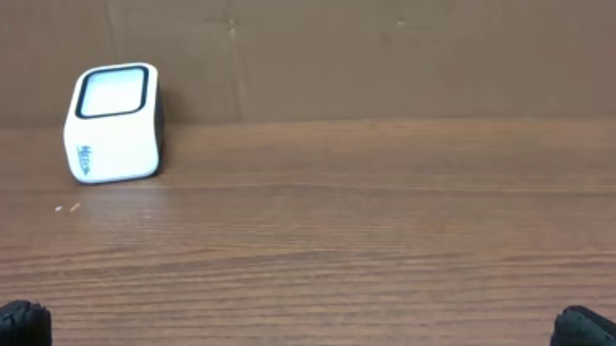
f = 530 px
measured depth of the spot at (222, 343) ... 34.1 cm.
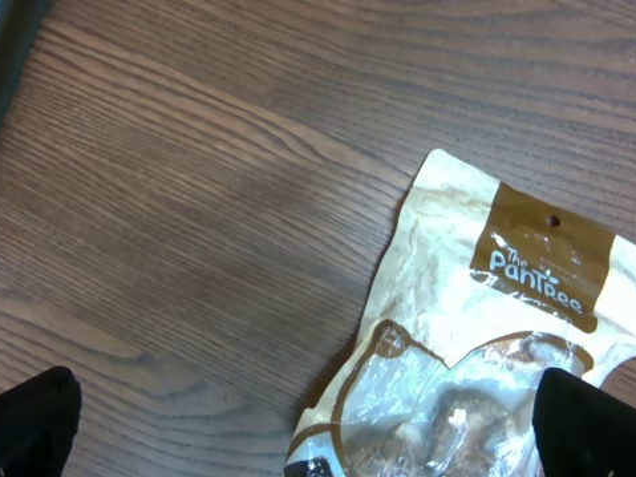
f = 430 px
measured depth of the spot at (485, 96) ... 25.6 cm.
